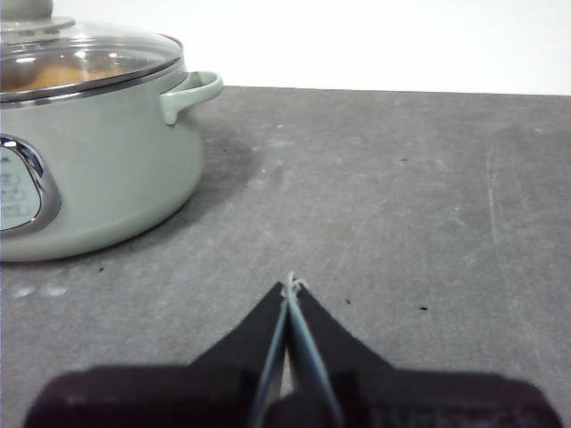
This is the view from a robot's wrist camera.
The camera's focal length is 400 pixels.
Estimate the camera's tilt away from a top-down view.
Approx. 56°
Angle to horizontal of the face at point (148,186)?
Approx. 90°
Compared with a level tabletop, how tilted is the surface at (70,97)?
Approx. 69°
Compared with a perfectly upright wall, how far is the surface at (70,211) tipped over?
Approx. 2°
